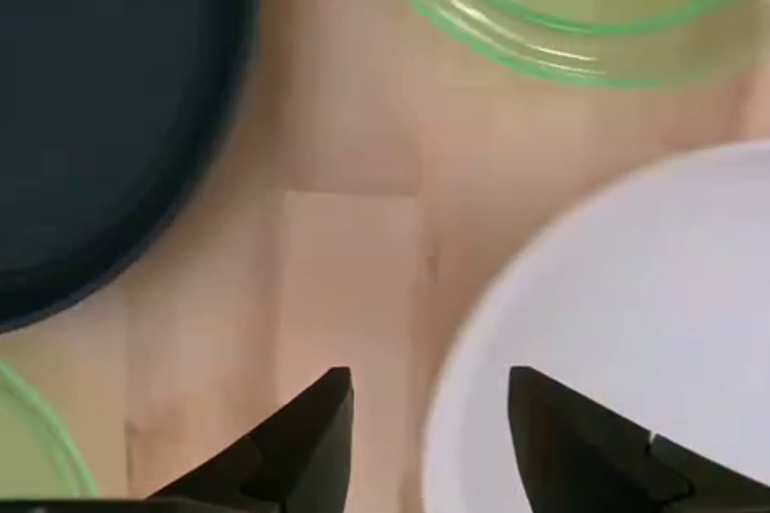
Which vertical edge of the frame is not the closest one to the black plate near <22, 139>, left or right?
Right
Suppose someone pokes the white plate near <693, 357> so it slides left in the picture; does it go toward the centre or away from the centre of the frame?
Toward the centre
